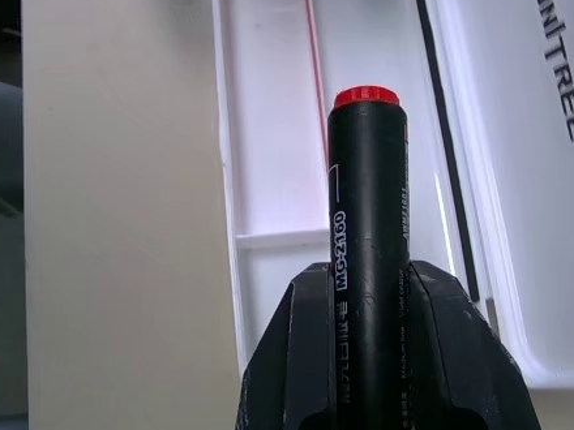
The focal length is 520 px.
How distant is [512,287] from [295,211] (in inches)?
3.25

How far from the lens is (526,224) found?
0.16m

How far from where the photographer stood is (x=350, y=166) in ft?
0.39

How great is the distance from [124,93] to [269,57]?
6.0cm

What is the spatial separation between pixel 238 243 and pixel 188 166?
0.04 metres

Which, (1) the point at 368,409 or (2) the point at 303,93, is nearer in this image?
(1) the point at 368,409

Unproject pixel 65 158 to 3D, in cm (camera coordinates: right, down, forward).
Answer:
(-8.5, -2.2, 20.6)

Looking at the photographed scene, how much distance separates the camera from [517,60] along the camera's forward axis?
16.9 cm

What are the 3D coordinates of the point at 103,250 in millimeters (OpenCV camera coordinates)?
(-67, 13, 195)

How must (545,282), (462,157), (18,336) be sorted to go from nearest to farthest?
(545,282), (462,157), (18,336)

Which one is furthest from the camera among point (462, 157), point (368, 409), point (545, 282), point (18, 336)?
point (18, 336)

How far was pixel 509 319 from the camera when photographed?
16.5cm

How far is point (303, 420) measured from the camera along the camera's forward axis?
0.257ft

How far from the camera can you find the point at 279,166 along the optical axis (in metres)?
0.20

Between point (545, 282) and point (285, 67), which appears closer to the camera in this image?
point (545, 282)

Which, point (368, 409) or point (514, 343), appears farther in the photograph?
point (514, 343)

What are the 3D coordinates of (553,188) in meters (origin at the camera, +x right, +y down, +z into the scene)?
(0.081, -0.008, 0.151)

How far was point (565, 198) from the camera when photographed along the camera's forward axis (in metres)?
0.15

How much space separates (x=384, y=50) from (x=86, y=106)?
0.402 feet

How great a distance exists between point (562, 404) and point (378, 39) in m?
0.16

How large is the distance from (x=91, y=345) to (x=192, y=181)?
70mm

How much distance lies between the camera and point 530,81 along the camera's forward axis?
0.16 meters

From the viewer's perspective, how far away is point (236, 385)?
179 mm
